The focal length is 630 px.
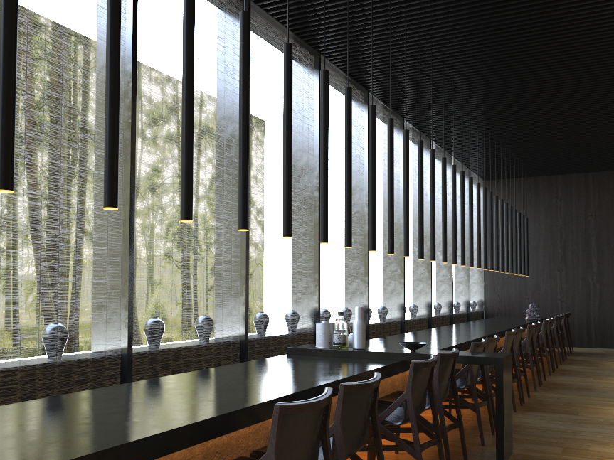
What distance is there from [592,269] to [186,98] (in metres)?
13.0

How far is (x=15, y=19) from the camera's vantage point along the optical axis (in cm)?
229

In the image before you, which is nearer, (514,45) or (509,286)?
(514,45)

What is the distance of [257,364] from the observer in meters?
4.55

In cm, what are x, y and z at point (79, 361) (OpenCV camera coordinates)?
(-147, 85, 404)

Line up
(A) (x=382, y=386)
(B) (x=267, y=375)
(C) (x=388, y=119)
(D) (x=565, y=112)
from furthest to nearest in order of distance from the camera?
1. (D) (x=565, y=112)
2. (C) (x=388, y=119)
3. (A) (x=382, y=386)
4. (B) (x=267, y=375)

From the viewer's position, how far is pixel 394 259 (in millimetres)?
9522

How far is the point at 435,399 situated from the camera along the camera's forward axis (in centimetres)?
401

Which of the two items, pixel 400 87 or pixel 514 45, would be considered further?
pixel 400 87

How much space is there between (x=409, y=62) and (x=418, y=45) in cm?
49

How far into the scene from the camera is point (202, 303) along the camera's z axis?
1043 inches

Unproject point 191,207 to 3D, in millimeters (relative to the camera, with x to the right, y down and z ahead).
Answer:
(-573, -108, 3130)

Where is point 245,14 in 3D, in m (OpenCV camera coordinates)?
(-0.35, -1.23, 3.69)

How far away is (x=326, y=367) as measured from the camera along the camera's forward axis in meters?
4.34

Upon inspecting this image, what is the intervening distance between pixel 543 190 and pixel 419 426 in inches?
465

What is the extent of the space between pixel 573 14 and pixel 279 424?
18.2 ft

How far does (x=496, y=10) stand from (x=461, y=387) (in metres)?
3.58

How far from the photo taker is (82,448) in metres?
2.09

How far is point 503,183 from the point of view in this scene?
1506 centimetres

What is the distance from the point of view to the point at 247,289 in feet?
18.8

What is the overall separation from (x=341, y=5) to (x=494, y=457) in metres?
4.24

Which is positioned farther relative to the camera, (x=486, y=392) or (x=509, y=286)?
(x=509, y=286)

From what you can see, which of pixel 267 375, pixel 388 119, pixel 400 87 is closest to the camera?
pixel 267 375
